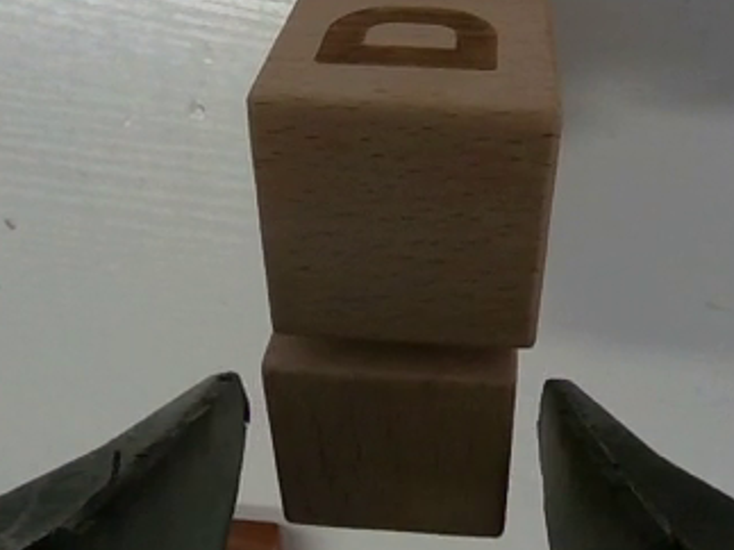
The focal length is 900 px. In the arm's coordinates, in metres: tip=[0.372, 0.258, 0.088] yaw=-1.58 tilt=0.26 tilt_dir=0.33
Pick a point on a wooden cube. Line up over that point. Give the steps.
Wooden cube: at (389, 435)
Where the gripper would land: (428, 181)
Error right in the picture ~ 0.005 m (measured parallel to the ground, though from here the point appears left of the landing spot)
Error up in the picture ~ 0.024 m (measured parallel to the ground, though from here the point appears below the landing spot)
Picture right, in the arm's axes = (cos(yaw), sin(yaw)) = (cos(-1.58), sin(-1.58)) = (-0.009, -1.000)
Picture up, in the arm's axes = (-sin(yaw), cos(yaw)) = (1.000, -0.009)
Move = error right * picture right + error up * picture up = 0.005 * (-0.009, -1.000) + 0.024 * (1.000, -0.009) = (0.024, -0.005) m
New position = tip + move = (0.372, 0.258) + (0.024, -0.005) = (0.396, 0.253) m
Distance to move = sqrt(0.024**2 + (-0.005)**2) = 0.025 m
Lined up before moving (within 0.02 m)? 0.025 >= 0.02, so no
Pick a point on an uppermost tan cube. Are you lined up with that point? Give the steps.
Uppermost tan cube: at (405, 98)
Where the gripper would land: (428, 181)
Error right in the picture ~ 0.007 m (measured parallel to the ground, though from here the point appears left of the landing spot)
Error up in the picture ~ 0.068 m
Picture right, in the arm's axes = (cos(yaw), sin(yaw)) = (cos(-1.58), sin(-1.58)) = (-0.009, -1.000)
Picture up, in the arm's axes = (-sin(yaw), cos(yaw)) = (1.000, -0.009)
Move = error right * picture right + error up * picture up = 0.007 * (-0.009, -1.000) + 0.068 * (1.000, -0.009) = (0.068, -0.008) m
New position = tip + move = (0.372, 0.258) + (0.068, -0.008) = (0.440, 0.250) m
Distance to move = sqrt(0.068**2 + (-0.008)**2) = 0.068 m
Lined up (within 0.02 m)? 0.068 >= 0.02, so no
